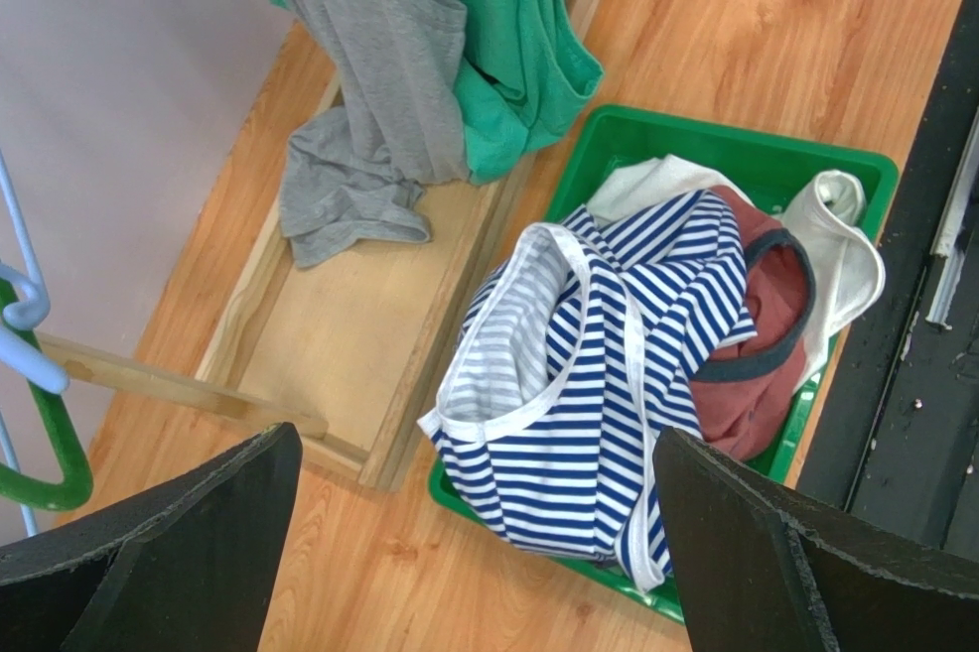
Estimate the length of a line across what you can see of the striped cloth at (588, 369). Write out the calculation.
Physical size ~ 25.7 cm
Endpoints: (525, 548), (646, 208)
Apparent size = sqrt((646 - 525)**2 + (548 - 208)**2) = 361 px
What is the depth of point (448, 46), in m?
0.48
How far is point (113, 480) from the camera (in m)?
0.72
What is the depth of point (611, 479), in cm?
37.7
